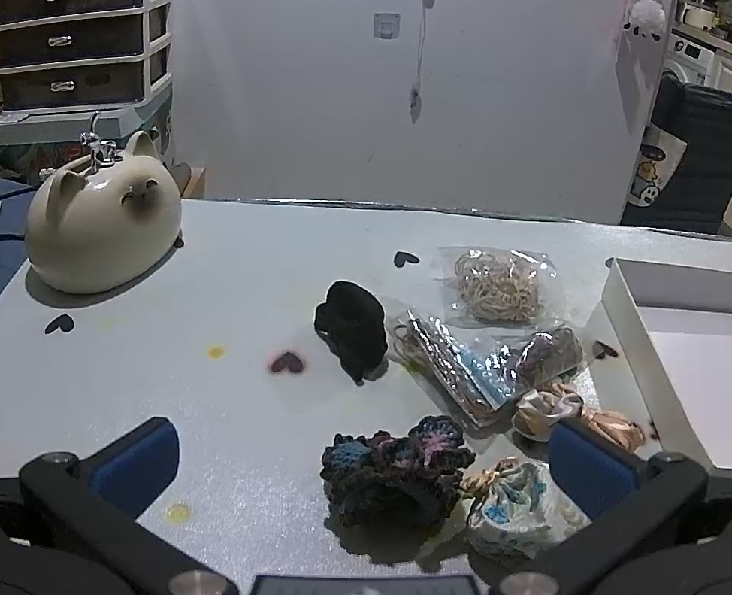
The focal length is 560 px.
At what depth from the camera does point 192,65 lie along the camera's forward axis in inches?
44.58

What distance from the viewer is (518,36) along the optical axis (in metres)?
1.10

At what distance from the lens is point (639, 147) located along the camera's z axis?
131.7 cm

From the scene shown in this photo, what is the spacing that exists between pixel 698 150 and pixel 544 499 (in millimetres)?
1379

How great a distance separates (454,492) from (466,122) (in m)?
1.05

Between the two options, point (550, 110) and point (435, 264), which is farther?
point (550, 110)

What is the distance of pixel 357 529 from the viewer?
33.5 cm

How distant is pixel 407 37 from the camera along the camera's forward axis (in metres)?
1.11

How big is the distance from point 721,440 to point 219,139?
1.17 metres

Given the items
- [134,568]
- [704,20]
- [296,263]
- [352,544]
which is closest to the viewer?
[134,568]

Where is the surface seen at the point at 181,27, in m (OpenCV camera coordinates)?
(-0.402, -0.588, 1.075)

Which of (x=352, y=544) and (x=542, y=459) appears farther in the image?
(x=542, y=459)

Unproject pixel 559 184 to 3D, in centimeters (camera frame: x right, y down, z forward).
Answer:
(48.1, -27.9, 131.6)

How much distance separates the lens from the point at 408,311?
51.7cm

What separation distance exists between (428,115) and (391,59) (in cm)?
15.6

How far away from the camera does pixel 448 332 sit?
0.47m

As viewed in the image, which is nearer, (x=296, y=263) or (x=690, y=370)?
(x=690, y=370)

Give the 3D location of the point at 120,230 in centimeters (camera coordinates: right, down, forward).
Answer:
(-22.8, -6.2, 48.4)

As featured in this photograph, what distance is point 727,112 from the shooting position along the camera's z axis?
4.028 feet

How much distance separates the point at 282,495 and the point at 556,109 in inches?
44.83

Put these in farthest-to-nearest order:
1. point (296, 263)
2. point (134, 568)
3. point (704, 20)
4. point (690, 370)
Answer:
point (704, 20), point (296, 263), point (690, 370), point (134, 568)

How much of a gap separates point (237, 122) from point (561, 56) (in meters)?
0.76

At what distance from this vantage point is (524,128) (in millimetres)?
1232
